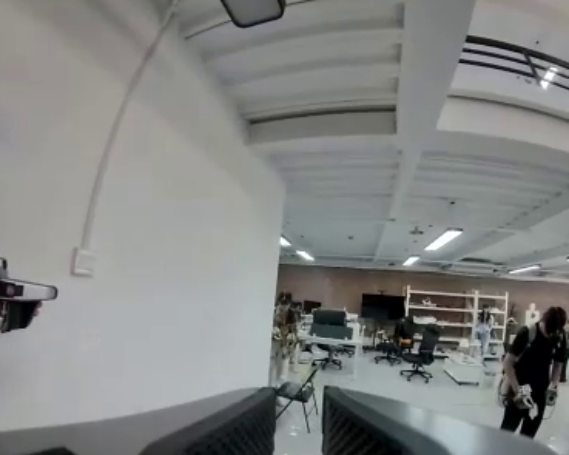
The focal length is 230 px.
A string stretched from the spot at column 312, row 178 to the spot at column 230, row 147 would measure 1.28 meters.
Seen from the camera, the spot at column 244, row 255 lies at a depth of 1.86 meters.
The z-distance from the camera to the spot at column 230, row 147 is 1.68 meters.
The estimated depth of the spot at column 475, row 341 from the camera is 3.87 meters.
distance from the spot at column 244, row 255 to the spot at column 464, row 286 is roughly 5.39 meters
